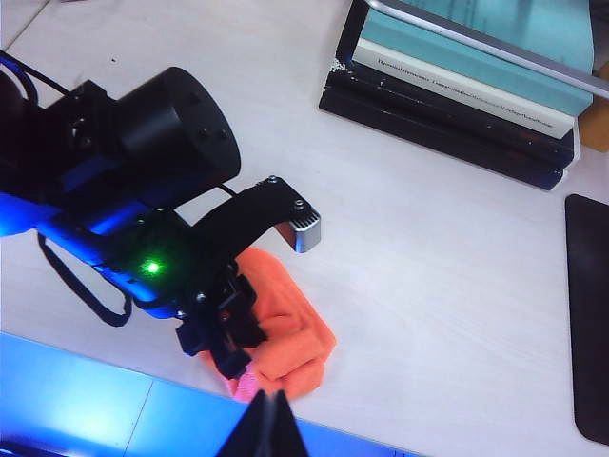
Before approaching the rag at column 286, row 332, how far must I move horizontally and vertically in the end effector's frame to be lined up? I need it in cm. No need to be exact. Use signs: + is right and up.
(-1, -17)

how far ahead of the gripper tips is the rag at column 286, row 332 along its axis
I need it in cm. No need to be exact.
19

